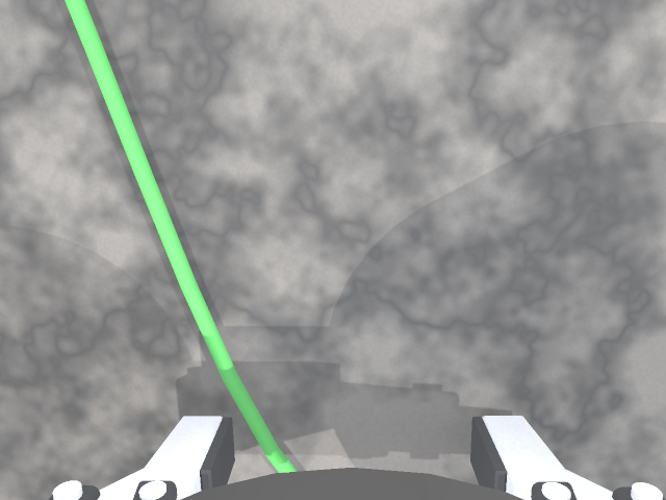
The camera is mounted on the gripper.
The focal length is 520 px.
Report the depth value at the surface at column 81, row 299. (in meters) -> 0.117 meters
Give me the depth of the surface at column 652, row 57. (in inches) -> 4.0 inches
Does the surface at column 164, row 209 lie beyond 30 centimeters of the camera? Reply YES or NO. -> NO
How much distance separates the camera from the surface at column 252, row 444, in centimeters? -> 12.4 centimeters
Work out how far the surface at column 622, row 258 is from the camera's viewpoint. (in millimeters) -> 110 millimeters
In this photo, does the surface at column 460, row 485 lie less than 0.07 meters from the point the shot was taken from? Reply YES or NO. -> YES
